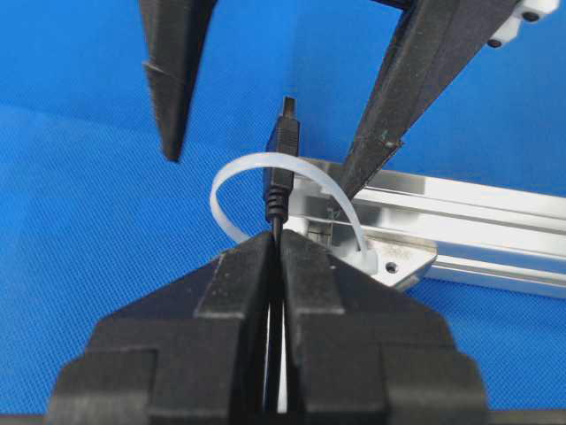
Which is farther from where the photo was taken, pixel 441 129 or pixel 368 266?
pixel 441 129

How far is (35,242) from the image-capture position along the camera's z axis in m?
0.22

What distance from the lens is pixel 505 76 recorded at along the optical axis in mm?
292

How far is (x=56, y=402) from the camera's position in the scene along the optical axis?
7.9cm

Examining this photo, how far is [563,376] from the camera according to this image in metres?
0.21

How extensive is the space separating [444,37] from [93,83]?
18.9 cm

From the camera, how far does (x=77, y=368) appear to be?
0.08 meters

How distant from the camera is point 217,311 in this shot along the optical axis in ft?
0.33

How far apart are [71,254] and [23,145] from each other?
0.201 ft

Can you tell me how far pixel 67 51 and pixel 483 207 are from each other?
0.21 m

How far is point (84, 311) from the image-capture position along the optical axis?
0.21 metres

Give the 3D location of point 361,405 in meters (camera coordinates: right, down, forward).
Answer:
(0.011, 0.025, 0.077)

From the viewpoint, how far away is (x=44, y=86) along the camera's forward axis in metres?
0.27

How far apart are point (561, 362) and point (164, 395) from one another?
0.18 m

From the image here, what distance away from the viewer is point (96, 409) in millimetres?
79

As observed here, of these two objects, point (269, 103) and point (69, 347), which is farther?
point (269, 103)

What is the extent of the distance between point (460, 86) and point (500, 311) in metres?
0.12

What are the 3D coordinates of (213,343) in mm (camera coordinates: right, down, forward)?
(-10, 19, 88)

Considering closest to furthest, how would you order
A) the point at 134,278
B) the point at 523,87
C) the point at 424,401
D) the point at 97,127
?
the point at 424,401
the point at 134,278
the point at 97,127
the point at 523,87

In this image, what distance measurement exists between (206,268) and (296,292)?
26 millimetres

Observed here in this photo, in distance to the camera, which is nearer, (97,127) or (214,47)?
(97,127)

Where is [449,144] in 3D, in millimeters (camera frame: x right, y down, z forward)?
(78, -35, 263)

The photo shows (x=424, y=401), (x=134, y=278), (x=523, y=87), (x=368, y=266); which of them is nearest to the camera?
(x=424, y=401)
